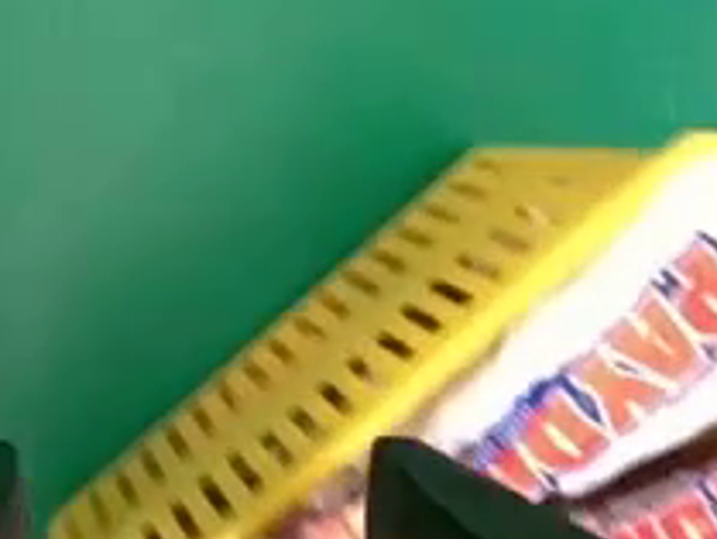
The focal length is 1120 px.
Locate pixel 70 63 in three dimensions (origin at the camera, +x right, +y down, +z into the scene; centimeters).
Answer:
(-5.2, -3.8, 20.1)

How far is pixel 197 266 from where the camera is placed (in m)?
0.228

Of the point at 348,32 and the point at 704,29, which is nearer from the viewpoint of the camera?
the point at 348,32

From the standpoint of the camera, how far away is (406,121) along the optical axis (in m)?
0.242

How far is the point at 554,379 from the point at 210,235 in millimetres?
71

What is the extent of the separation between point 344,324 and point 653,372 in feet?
0.179

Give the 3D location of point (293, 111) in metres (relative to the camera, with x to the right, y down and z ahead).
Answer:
(-0.014, -0.031, 0.228)

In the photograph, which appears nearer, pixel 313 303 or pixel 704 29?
pixel 313 303

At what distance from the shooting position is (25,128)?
0.660 ft

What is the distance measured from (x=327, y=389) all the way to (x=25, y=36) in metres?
0.085

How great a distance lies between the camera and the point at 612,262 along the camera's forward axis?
202 mm

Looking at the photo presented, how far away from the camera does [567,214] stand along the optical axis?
208 millimetres

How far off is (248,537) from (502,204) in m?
0.082

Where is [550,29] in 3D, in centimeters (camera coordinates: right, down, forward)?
(3.8, -5.0, 25.2)

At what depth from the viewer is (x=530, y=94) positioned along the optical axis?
255 mm

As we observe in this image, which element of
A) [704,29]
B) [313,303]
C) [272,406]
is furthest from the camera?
[704,29]

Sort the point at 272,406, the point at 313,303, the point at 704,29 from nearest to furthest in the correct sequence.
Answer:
1. the point at 272,406
2. the point at 313,303
3. the point at 704,29

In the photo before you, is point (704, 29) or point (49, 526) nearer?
point (49, 526)

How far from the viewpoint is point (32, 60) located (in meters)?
0.198

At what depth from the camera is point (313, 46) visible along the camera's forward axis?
22.6 centimetres

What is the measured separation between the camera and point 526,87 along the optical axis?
0.254 m

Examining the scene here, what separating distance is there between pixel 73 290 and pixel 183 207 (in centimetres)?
2.7

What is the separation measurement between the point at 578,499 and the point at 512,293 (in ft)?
0.156
